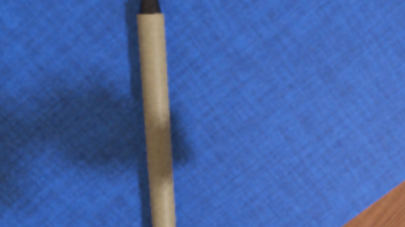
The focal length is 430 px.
Checking: how far is the spot at pixel (322, 219) from my camera right now in centimeters? Answer: 18.1cm.
what depth is the pen at pixel (158, 143) at
In centimeters, please. Answer: 15.8cm.
Tell me the distance from the camera to the spot at pixel (396, 99). In centimeters, please. Answer: 17.0cm.
how far away is the spot at pixel (41, 151) from the camera in this shot
In centimeters, please. Answer: 16.6cm.
Is the spot at pixel (131, 226) nearer than 30cm to the camera or not? Answer: Yes.
What's the depth to the spot at pixel (363, 4) in centimeters? Answer: 16.1cm.
